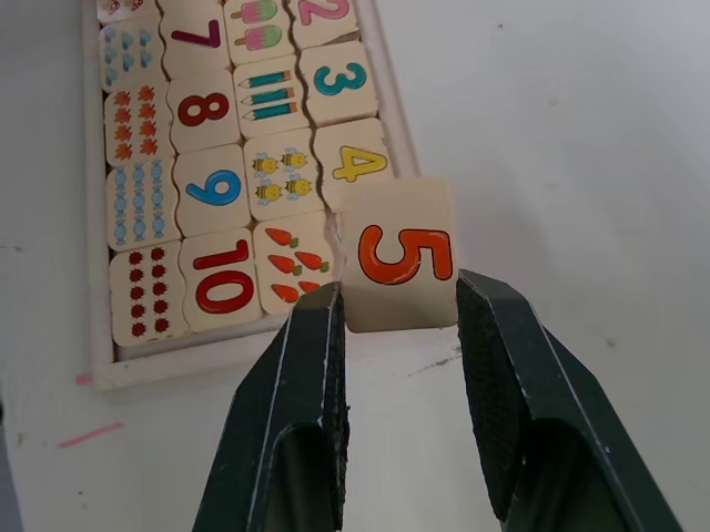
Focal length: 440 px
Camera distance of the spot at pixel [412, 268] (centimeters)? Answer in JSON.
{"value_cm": 9.9}
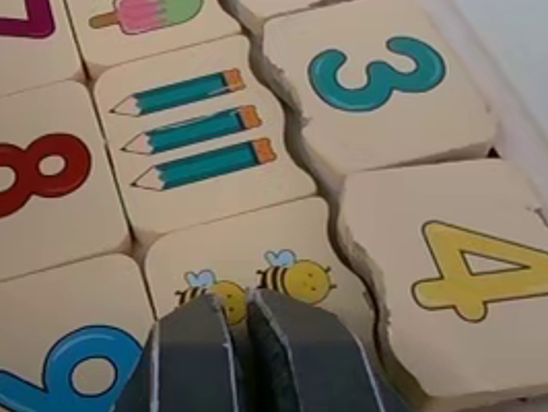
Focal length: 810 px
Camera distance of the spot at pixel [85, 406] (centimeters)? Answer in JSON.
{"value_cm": 9.8}
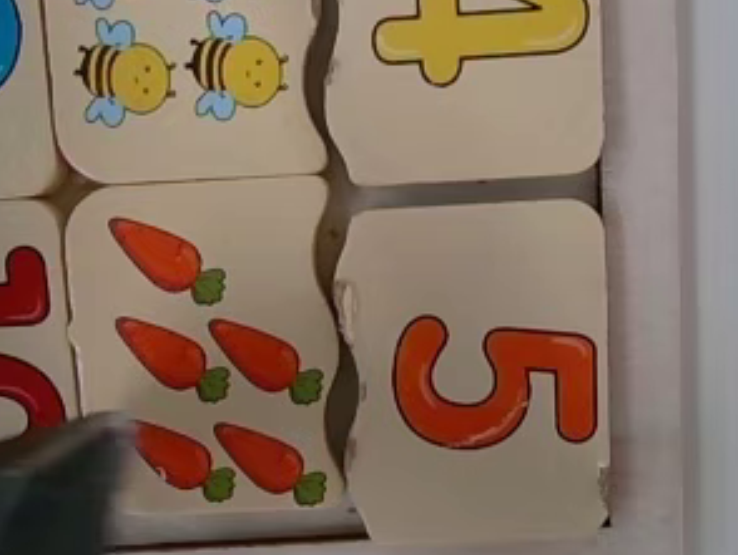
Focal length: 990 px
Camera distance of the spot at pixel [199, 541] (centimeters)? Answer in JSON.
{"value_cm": 11.1}
